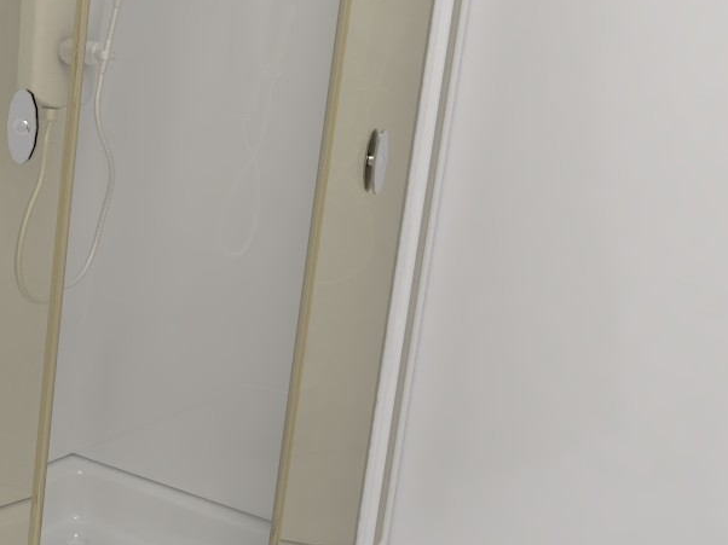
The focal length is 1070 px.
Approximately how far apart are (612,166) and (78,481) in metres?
1.46

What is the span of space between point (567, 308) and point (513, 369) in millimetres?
169

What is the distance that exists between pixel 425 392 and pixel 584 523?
0.41m

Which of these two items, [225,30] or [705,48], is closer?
[705,48]

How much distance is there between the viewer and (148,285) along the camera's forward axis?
251 centimetres

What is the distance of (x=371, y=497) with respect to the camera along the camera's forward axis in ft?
6.72

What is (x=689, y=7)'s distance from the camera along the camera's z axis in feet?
6.39

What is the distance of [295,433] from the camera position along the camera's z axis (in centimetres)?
181

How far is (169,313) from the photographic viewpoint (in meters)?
2.49

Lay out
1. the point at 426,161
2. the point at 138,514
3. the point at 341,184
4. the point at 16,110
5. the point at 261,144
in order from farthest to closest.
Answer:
1. the point at 138,514
2. the point at 261,144
3. the point at 426,161
4. the point at 341,184
5. the point at 16,110

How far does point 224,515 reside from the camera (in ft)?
8.01

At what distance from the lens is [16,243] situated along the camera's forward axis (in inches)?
62.6

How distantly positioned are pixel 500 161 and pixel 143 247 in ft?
2.90

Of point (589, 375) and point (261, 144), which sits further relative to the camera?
point (261, 144)

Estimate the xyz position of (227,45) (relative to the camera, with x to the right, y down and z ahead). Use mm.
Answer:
(-299, -500, 2345)

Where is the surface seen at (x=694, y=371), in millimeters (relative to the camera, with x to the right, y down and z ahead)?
(618, 185, 2016)

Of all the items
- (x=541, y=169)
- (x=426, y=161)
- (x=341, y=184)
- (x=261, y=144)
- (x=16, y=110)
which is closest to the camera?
(x=16, y=110)

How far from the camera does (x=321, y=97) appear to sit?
2.26 meters

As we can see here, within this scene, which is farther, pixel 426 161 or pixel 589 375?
pixel 589 375

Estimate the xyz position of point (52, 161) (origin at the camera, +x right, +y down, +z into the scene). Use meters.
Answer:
(-0.46, -0.16, 1.57)

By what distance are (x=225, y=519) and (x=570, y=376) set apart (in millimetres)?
860

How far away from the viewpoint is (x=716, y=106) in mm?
1946

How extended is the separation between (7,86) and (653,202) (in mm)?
1165
